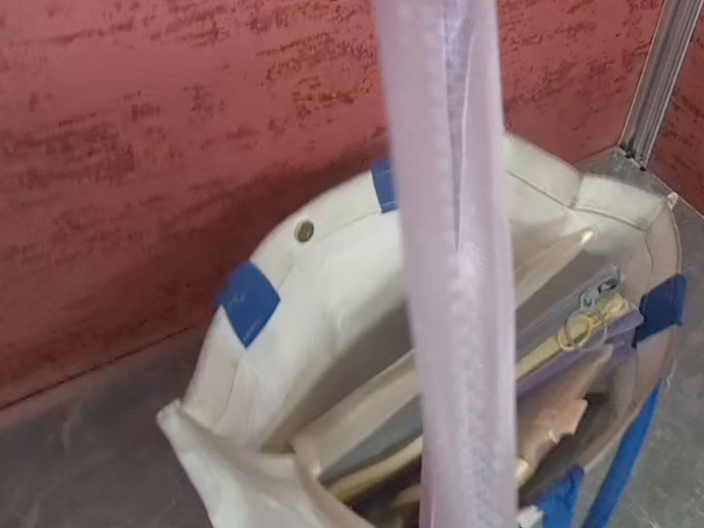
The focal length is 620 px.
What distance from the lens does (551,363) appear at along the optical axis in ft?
1.162

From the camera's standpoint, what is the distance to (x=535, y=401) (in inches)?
13.57

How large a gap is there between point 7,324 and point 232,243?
0.581ft

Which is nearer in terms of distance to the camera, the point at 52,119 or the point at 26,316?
the point at 52,119

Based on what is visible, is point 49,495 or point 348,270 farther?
point 49,495

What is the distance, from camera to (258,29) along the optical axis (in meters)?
0.492

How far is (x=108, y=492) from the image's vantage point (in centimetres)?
53.9

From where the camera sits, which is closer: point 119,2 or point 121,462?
point 119,2

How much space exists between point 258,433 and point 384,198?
16.6 centimetres

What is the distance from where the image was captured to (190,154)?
534 mm

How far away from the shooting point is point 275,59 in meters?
0.512

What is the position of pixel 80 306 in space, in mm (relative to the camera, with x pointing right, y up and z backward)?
(-215, -34, -581)

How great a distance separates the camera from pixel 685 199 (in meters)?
0.805

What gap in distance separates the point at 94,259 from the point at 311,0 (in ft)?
0.844

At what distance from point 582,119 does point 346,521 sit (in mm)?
644

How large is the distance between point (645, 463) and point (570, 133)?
1.386ft

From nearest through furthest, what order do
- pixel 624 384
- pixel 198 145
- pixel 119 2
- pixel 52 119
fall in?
pixel 624 384, pixel 119 2, pixel 52 119, pixel 198 145

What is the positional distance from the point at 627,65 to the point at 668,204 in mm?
423

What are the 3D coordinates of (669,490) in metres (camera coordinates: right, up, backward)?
(0.278, -0.187, -0.496)

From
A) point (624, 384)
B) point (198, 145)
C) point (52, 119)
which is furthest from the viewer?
point (198, 145)

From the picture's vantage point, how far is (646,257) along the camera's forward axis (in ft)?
1.306

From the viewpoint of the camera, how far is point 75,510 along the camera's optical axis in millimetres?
533

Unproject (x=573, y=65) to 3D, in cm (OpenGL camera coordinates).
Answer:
(25.5, 21.4, -68.7)
